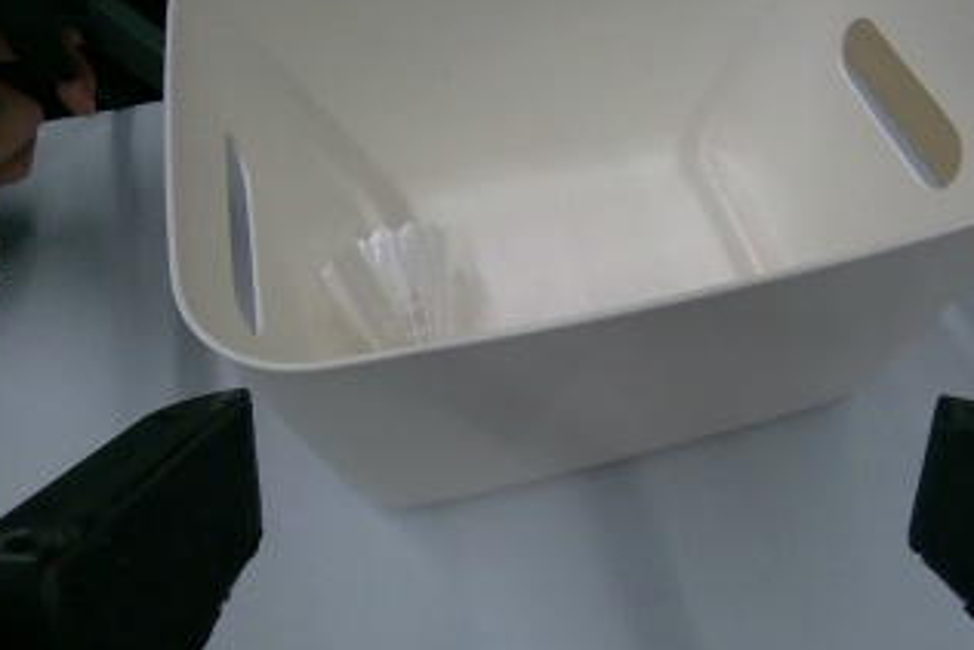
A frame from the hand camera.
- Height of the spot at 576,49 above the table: 7.1 cm
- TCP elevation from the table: 18.2 cm
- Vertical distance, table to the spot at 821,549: 0.0 cm
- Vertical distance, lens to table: 28.5 cm
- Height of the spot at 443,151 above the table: 3.0 cm
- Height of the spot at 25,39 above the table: 12.2 cm
